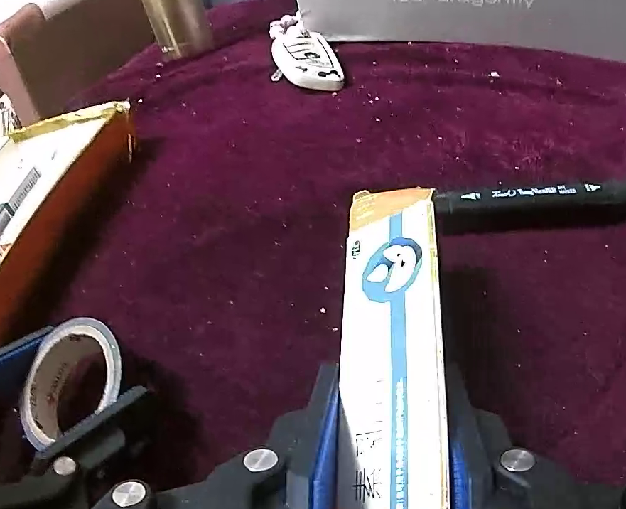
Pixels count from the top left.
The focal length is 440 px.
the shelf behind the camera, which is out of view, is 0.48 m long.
Prompt: What's the distance from my viewpoint to the spot at pixel <553, 252> in cm?
Response: 15.8 centimeters

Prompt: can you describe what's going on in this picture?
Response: a gripper with black and blue fingers has a long white and blue box between its jaws, over a dark maroon cloth. a black marker lies just past the box, with a roll of tape and part of an open box on the left. at the back there's a white key fob, a metallic cylinder and a grey box.

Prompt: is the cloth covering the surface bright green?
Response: no, it's dark maroon

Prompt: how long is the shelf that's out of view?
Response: the shelf is 0.48 m long.

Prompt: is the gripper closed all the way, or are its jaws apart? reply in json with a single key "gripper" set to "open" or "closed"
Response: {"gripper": "open"}

